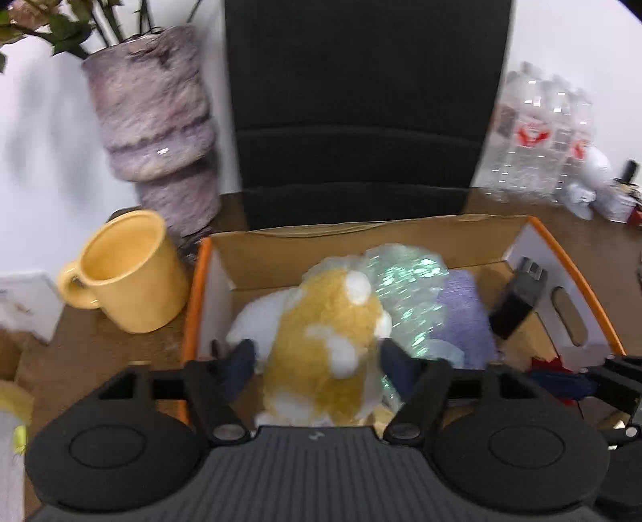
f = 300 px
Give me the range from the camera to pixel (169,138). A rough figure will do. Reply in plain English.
I'd say 24 centimeters.

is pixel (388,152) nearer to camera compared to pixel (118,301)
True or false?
False.

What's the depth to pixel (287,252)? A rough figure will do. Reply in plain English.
Depth: 25 centimeters.

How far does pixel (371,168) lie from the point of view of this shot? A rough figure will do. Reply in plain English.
Roughly 29 centimeters from the viewpoint.

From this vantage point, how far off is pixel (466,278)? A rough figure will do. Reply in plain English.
Depth: 28 centimeters.

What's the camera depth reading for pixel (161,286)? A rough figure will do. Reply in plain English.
I'd estimate 24 centimeters.

